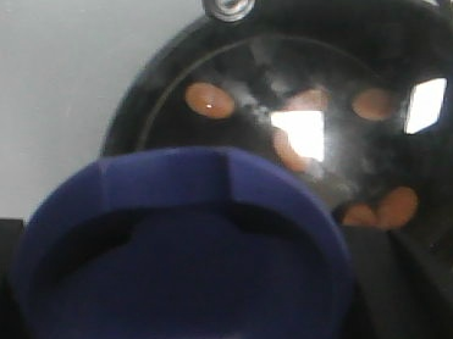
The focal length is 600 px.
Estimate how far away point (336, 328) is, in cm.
9.5
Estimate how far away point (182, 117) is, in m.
0.31
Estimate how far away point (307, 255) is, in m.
0.09
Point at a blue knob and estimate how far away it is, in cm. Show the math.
Pixel: (182, 277)
Edges: (12, 289), (352, 289)
Size in pixels = 352 - 12 = 340 px
Physical size ≈ 5.3 cm
Depth = focal length × physical size / size in pixels = 600 × 5.3 / 340 = 9.4 cm
